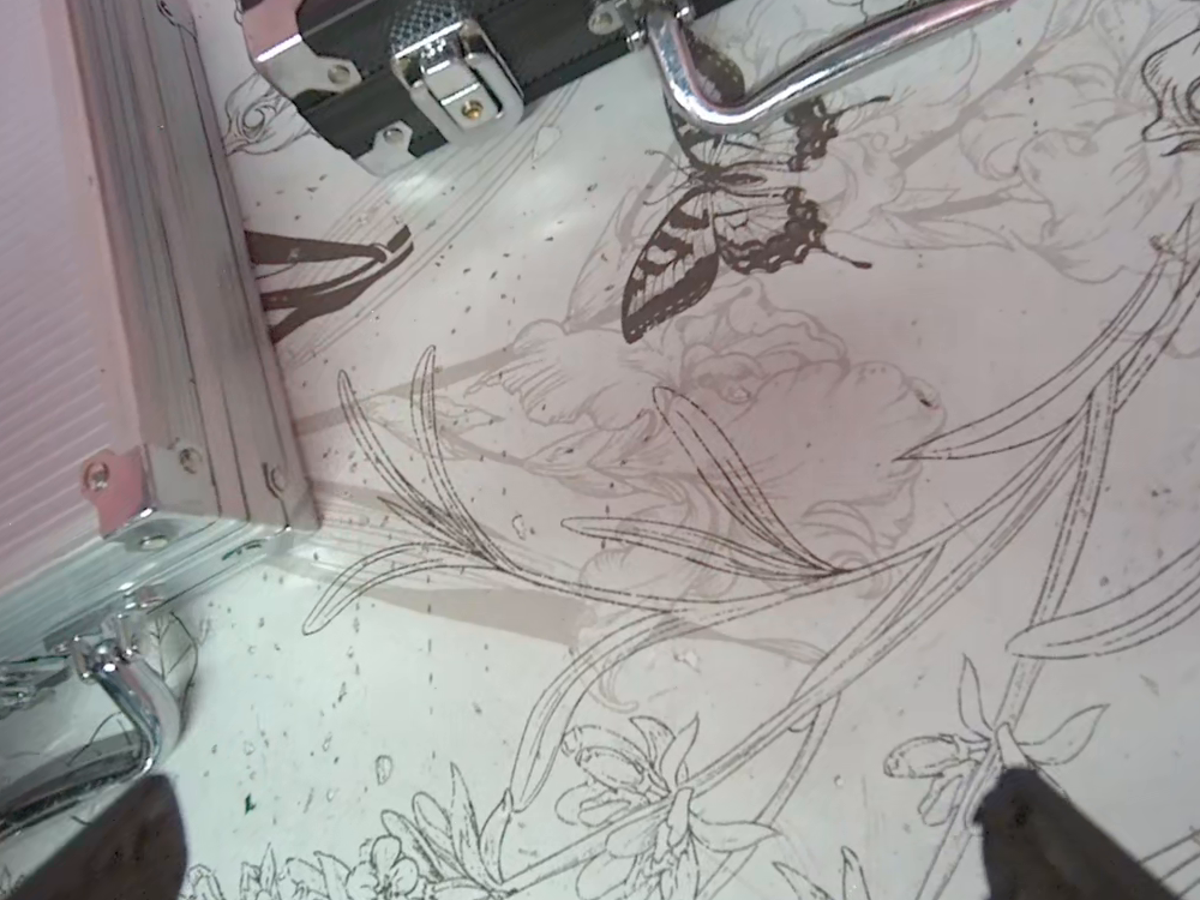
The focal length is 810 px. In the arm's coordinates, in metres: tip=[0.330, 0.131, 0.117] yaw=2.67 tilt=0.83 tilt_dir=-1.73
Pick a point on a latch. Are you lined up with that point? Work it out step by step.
Latch: at (453, 72)
Where the gripper would land if lowered straight down: (727, 734)
Offset right in the image ~ -0.060 m
Offset up in the image ~ 0.157 m
Image right, in the arm's axes = (cos(yaw), sin(yaw)) = (cos(2.67), sin(2.67)) = (-0.891, 0.454)
Image up, in the arm's axes = (-sin(yaw), cos(yaw)) = (-0.454, -0.891)
Move = offset right * image right + offset up * image up = -0.060 * (-0.891, 0.454) + 0.157 * (-0.454, -0.891) = (-0.018, -0.167) m
Target = tip + move = (0.330, 0.131) + (-0.018, -0.167) = (0.312, -0.036) m
Distance to move = sqrt((-0.018)**2 + (-0.167)**2) = 0.168 m
Lined up (within 0.02 m)? 0.168 >= 0.02, so no
